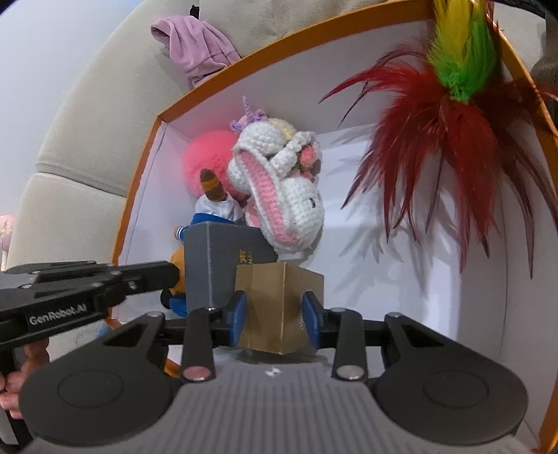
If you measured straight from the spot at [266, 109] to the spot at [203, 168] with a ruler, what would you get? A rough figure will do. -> ~0.08 m
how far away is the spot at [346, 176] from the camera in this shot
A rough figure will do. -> ~0.21 m
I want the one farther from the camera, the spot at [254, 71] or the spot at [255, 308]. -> the spot at [254, 71]
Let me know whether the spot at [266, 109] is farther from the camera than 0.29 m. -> no
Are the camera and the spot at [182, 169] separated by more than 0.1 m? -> yes
